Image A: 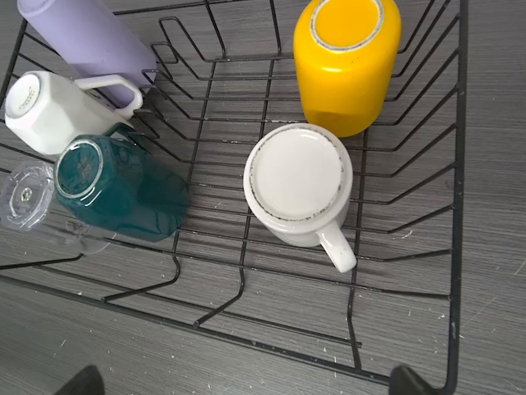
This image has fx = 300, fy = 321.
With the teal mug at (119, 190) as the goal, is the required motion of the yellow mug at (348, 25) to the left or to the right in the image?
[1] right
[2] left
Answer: [2]
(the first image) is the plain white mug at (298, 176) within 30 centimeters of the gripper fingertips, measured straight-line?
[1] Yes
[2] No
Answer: [1]
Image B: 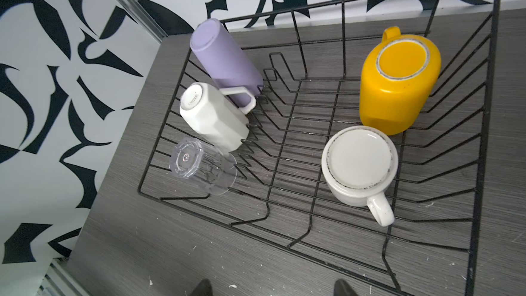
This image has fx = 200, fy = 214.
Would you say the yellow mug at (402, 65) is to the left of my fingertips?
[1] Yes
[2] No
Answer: [2]
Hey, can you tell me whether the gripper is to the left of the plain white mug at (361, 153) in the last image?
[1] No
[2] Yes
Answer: [2]
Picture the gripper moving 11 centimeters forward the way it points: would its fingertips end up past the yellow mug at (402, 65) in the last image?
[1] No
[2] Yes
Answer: [1]
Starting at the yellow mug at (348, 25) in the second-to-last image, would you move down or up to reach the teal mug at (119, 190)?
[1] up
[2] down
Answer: [2]
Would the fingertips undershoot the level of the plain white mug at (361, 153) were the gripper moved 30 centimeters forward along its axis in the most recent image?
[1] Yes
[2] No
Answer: [2]
